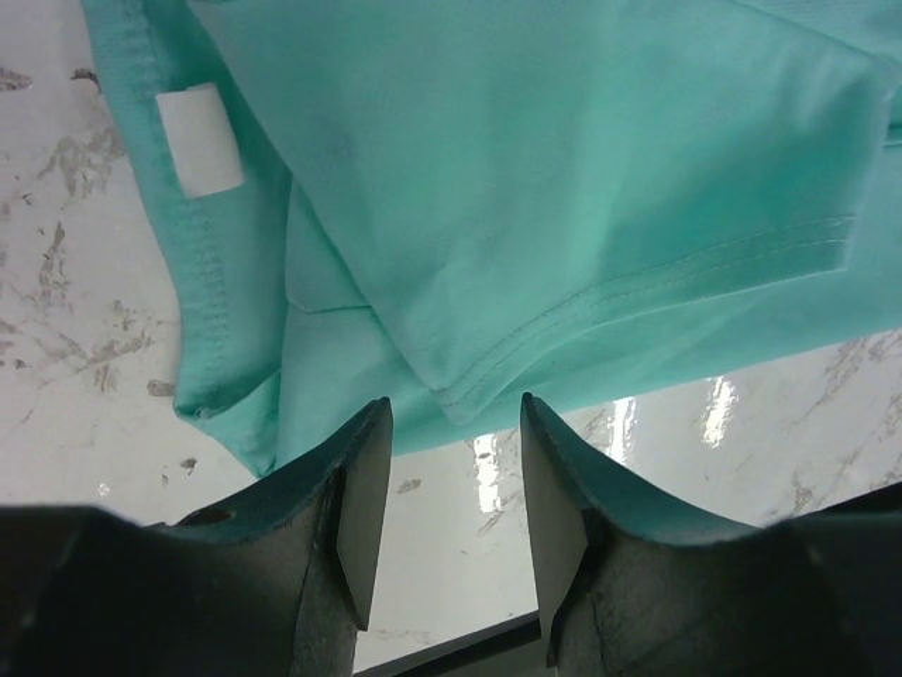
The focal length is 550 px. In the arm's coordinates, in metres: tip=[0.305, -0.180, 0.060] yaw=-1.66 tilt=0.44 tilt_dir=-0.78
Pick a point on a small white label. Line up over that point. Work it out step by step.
Small white label: pixel (195, 120)
Spot straight below the gripper: (422, 345)
Error right in the image ≈ -0.052 m
Error up in the image ≈ 0.071 m
Image right, in the arm's axes = (cos(yaw), sin(yaw)) = (cos(-1.66), sin(-1.66)) = (-0.089, -0.996)
Image up, in the arm's axes = (-sin(yaw), cos(yaw)) = (0.996, -0.089)
Move = error right * image right + error up * image up = -0.052 * (-0.089, -0.996) + 0.071 * (0.996, -0.089) = (0.075, 0.045) m
New position = tip + move = (0.305, -0.180) + (0.075, 0.045) = (0.380, -0.135) m
Length of the move = sqrt(0.075^2 + 0.045^2) = 0.087 m
Lined up already (within 0.02 m)? 0.087 >= 0.02, so no
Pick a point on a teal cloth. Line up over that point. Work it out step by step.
Teal cloth: pixel (578, 203)
Spot straight below the gripper: (422, 345)
Error right in the image ≈ 0.052 m
Error up in the image ≈ 0.041 m
Image right, in the arm's axes = (cos(yaw), sin(yaw)) = (cos(-1.66), sin(-1.66)) = (-0.089, -0.996)
Image up, in the arm's axes = (-sin(yaw), cos(yaw)) = (0.996, -0.089)
Move = error right * image right + error up * image up = 0.052 * (-0.089, -0.996) + 0.041 * (0.996, -0.089) = (0.036, -0.055) m
New position = tip + move = (0.305, -0.180) + (0.036, -0.055) = (0.341, -0.235) m
Length of the move = sqrt(0.036^2 + (-0.055)^2) = 0.066 m
Lined up already (within 0.02 m)? 0.066 >= 0.02, so no
